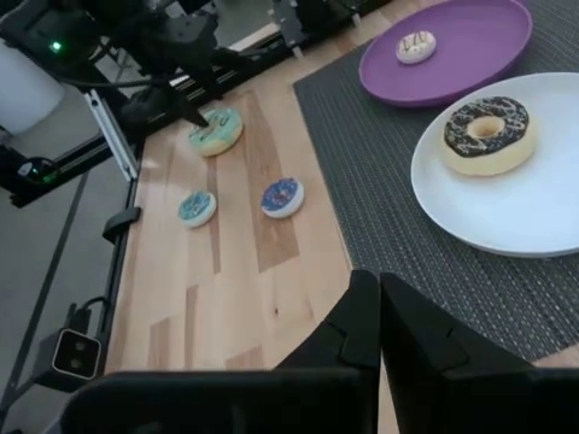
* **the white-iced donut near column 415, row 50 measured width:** 1.8 inches
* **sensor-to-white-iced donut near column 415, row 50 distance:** 18.7 inches
